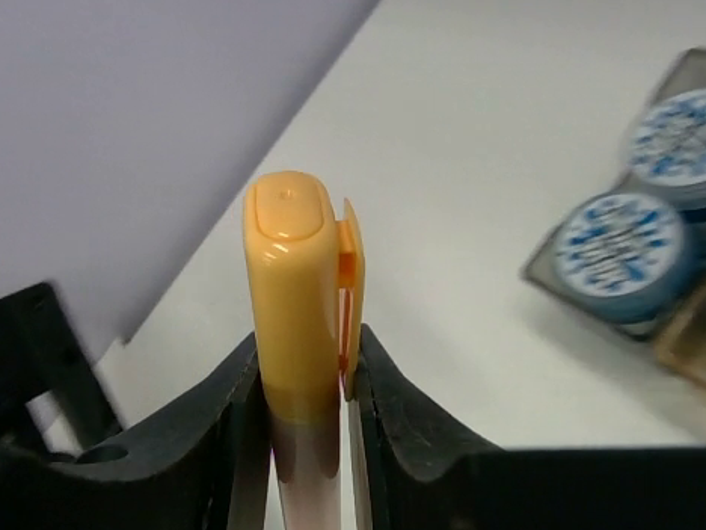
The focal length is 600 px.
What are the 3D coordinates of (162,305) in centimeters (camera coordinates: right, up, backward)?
(-22.6, -4.8, -70.0)

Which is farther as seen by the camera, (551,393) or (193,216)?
(193,216)

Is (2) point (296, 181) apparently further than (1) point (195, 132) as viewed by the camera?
No

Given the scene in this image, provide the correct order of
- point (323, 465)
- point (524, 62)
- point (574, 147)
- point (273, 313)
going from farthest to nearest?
point (524, 62), point (574, 147), point (323, 465), point (273, 313)

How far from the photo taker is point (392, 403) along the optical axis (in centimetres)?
9.3

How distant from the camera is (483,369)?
1.304 ft

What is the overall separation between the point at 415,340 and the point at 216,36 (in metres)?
0.415

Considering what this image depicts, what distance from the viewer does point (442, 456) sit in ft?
0.233

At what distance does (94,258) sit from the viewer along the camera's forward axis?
693 millimetres

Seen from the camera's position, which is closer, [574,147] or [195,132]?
[574,147]

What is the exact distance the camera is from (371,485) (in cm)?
8.5

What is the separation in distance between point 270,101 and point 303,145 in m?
0.094

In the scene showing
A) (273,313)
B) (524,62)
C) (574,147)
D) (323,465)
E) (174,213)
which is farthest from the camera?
(174,213)

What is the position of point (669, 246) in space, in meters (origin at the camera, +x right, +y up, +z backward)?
(0.147, 0.008, -0.280)

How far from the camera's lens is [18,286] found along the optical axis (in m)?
0.662

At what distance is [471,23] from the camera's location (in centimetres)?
56.5

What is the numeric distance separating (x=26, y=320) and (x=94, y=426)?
5.8cm

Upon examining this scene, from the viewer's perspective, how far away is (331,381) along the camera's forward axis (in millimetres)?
113

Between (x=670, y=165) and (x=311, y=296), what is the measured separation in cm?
26.4

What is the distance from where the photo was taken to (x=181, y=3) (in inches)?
24.13

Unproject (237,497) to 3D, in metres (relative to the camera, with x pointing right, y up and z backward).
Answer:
(-0.018, -0.037, -0.093)

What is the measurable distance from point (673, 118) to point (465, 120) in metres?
0.221

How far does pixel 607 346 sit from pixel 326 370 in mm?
288
